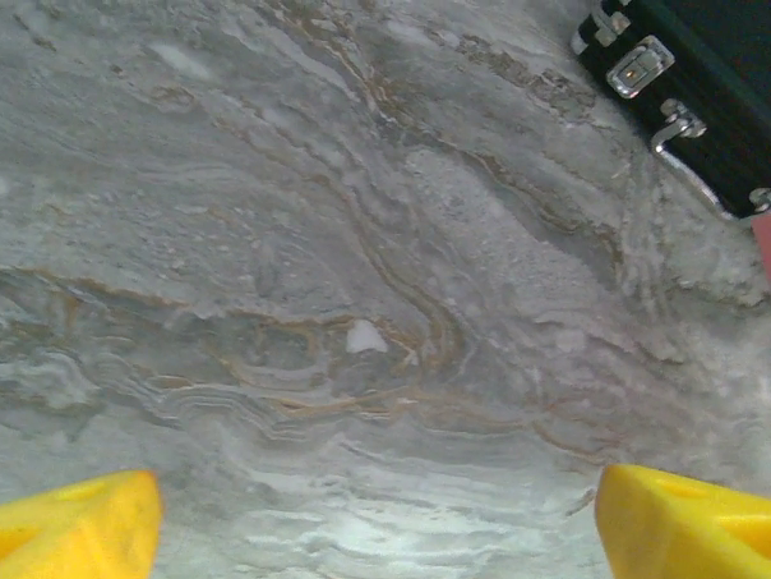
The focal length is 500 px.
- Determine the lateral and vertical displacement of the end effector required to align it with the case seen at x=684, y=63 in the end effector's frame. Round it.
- right 21 centimeters, then up 8 centimeters
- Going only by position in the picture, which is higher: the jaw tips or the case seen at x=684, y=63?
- the case seen at x=684, y=63
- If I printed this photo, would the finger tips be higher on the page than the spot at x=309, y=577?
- yes
